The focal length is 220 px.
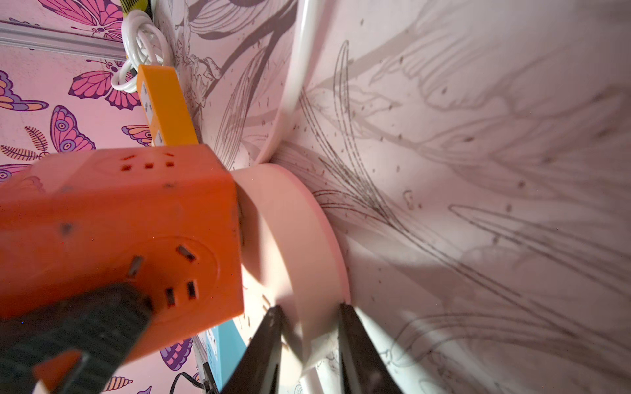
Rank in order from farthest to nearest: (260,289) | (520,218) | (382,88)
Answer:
(260,289) → (382,88) → (520,218)

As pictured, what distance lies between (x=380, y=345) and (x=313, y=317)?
33mm

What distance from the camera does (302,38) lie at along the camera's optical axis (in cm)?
9.9

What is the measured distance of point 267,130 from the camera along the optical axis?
13.7cm

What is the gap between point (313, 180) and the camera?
111 millimetres

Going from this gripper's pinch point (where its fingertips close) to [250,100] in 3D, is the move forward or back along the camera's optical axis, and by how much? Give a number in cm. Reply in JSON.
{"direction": "forward", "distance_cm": 5.1}

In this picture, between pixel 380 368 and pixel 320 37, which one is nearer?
pixel 380 368

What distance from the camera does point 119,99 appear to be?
603mm

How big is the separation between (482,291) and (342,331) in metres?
0.047

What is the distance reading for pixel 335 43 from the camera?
3.38 inches

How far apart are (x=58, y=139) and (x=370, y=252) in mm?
778

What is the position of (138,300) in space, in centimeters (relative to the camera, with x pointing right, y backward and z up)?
(-5.1, -6.6, -3.0)

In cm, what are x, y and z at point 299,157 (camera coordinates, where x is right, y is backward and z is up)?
(-0.6, -11.6, 1.8)

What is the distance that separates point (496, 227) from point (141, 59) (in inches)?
14.63

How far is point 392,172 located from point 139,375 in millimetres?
873

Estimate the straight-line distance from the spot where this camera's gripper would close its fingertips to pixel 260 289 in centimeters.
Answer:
2.8

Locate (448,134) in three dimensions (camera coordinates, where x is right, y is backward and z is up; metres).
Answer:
(0.039, -0.062, 0.016)

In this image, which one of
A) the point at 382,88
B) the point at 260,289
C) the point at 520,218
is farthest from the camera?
the point at 260,289

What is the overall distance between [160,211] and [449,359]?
0.333ft

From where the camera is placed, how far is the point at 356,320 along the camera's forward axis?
0.082 metres

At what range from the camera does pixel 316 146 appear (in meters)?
0.105

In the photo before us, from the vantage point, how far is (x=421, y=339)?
79 millimetres

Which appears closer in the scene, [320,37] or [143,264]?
[143,264]

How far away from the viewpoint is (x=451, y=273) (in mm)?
68

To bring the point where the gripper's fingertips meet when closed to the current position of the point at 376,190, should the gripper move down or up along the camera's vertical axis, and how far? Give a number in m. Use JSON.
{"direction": "up", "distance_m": 0.052}

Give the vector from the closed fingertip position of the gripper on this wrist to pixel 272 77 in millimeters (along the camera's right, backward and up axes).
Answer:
(-21, -27, 110)

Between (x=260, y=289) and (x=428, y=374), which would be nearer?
(x=428, y=374)
